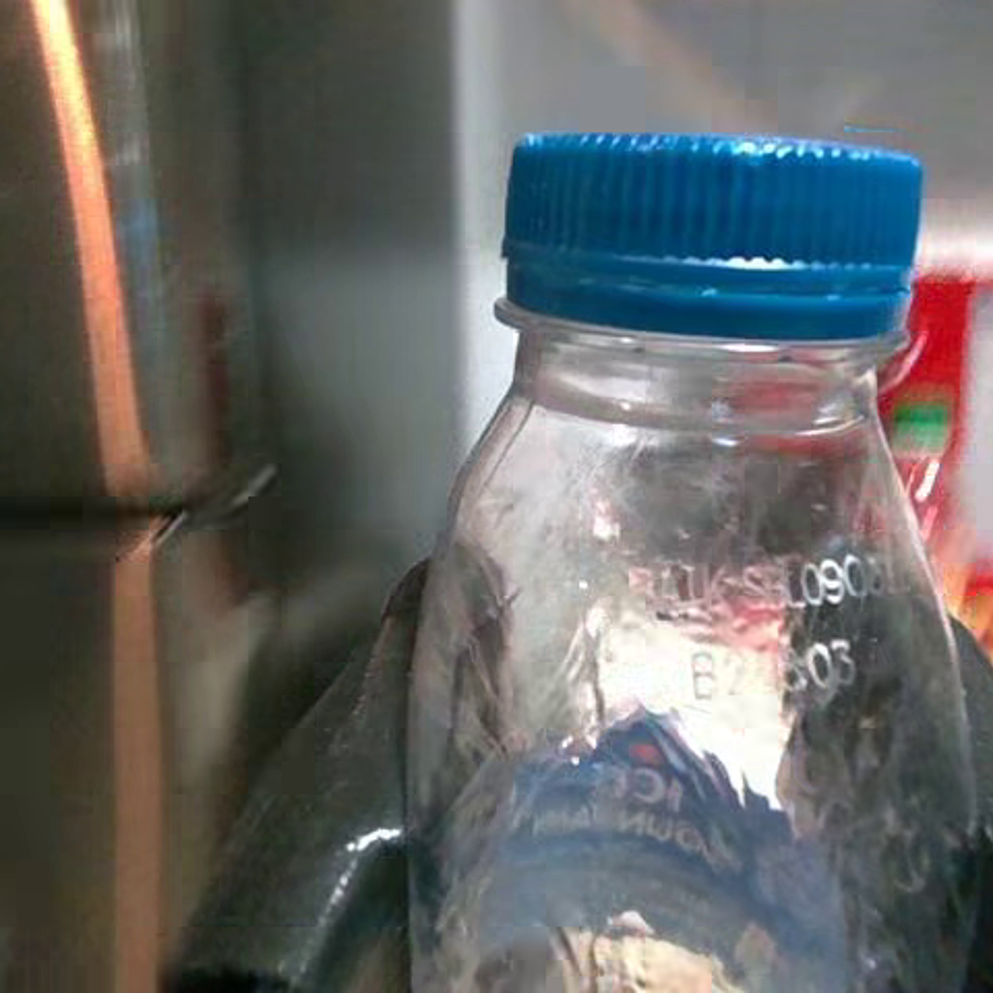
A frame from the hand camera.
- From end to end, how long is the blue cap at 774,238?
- 1.2 inches
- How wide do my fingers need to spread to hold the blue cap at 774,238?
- 0.5 inches
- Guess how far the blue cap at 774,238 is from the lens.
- 2.3 inches
